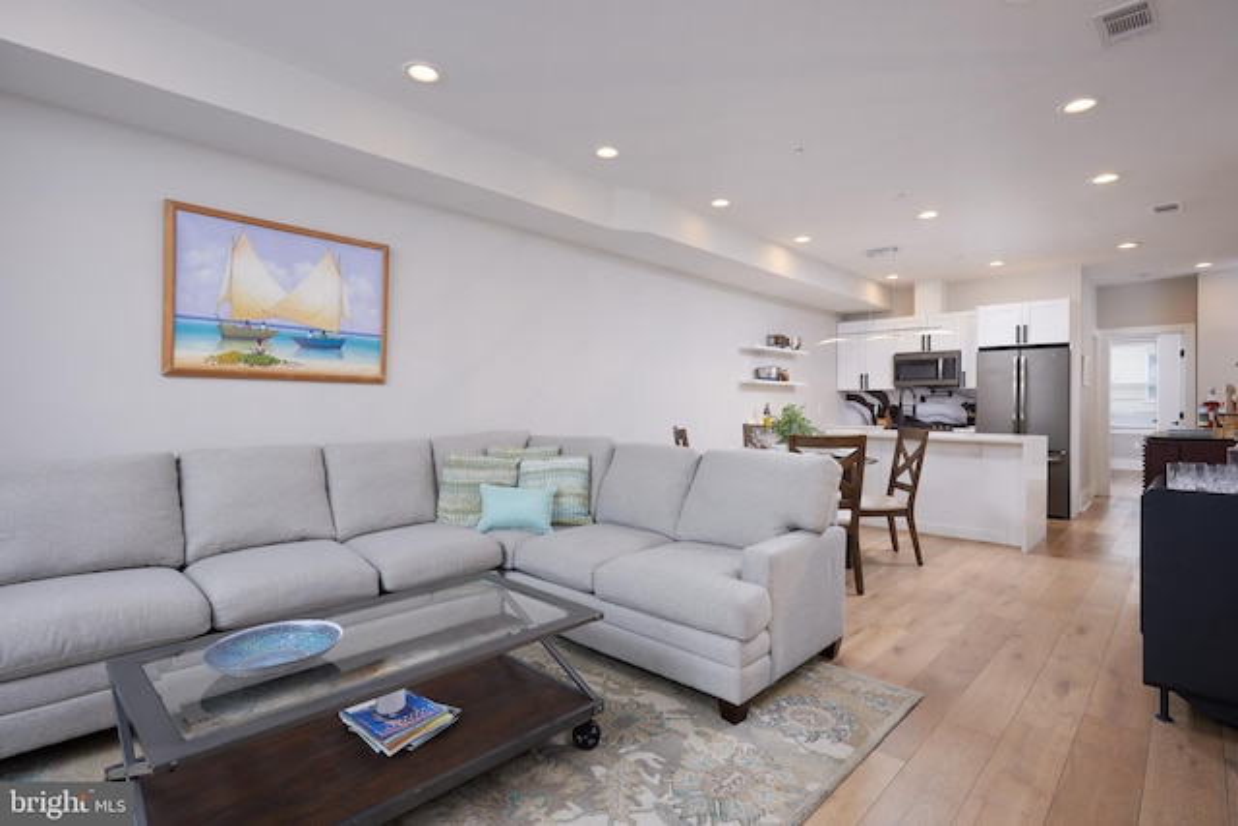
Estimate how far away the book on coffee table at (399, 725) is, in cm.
179.6
